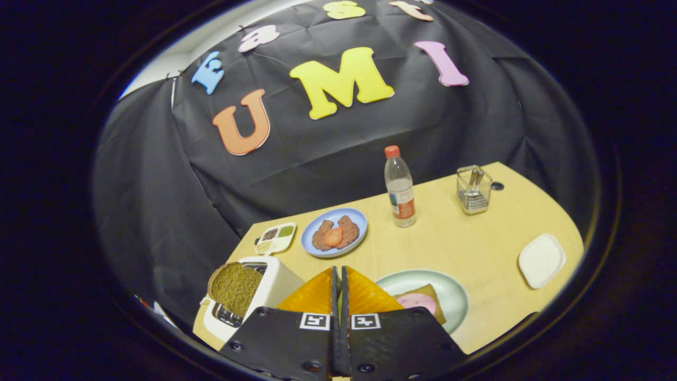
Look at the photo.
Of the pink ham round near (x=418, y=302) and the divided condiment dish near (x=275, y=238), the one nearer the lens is the pink ham round.
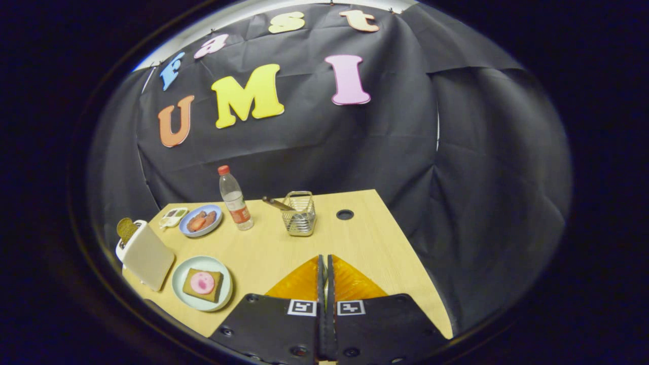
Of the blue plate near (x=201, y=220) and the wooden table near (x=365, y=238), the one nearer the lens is the wooden table.
